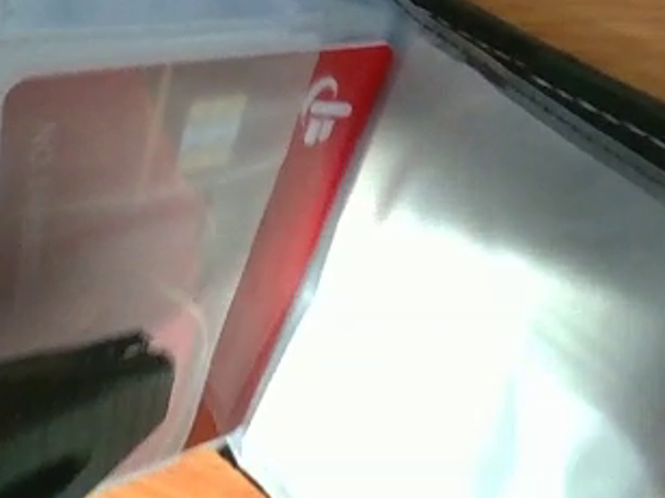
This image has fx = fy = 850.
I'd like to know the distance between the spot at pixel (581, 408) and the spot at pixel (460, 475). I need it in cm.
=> 2.6
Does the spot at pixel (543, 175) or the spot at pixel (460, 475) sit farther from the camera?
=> spot at pixel (460, 475)
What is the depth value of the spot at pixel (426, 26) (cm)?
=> 11.2
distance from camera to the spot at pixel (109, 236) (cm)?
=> 10.4
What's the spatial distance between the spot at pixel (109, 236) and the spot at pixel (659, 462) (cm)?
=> 7.6
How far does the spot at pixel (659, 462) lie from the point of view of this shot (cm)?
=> 11.1
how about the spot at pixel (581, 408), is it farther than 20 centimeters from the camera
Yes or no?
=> no
